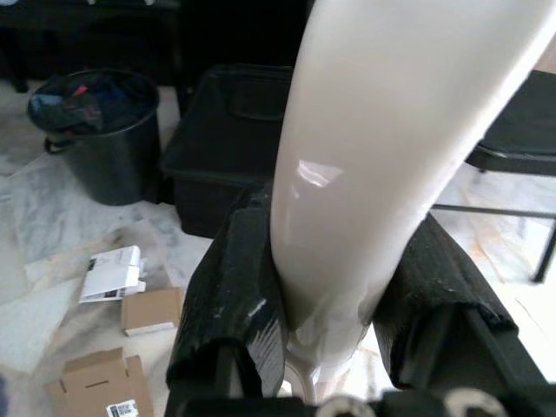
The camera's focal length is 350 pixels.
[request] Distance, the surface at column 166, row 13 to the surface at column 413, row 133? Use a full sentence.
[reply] The distance of the surface at column 166, row 13 from the surface at column 413, row 133 is about 90.6 centimetres.
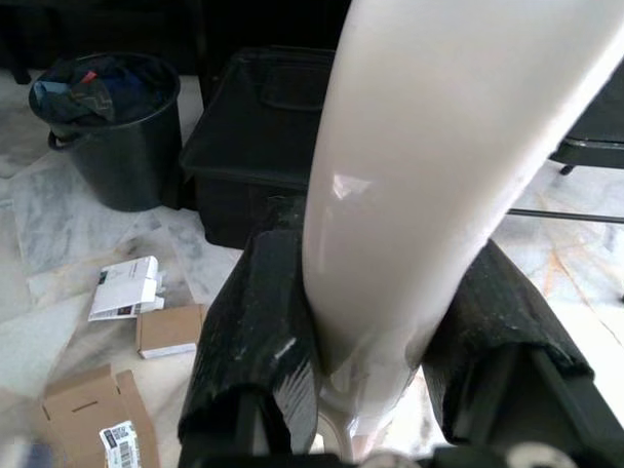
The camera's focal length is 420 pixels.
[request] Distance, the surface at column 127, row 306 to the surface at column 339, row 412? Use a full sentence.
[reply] The distance of the surface at column 127, row 306 from the surface at column 339, row 412 is about 80.5 centimetres.
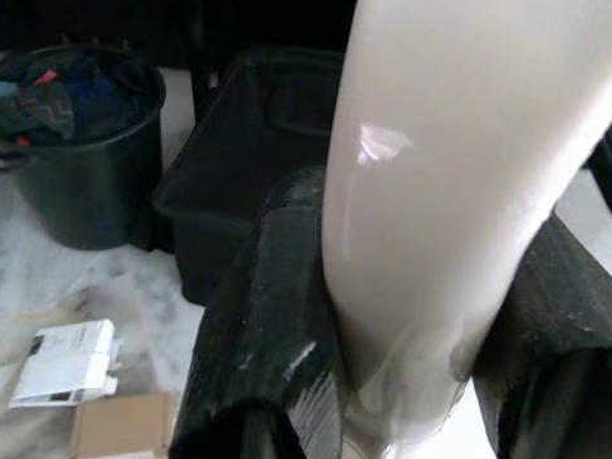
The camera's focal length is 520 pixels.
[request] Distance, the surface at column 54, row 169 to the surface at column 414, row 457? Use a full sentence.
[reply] The distance of the surface at column 54, row 169 from the surface at column 414, row 457 is about 81.3 centimetres.
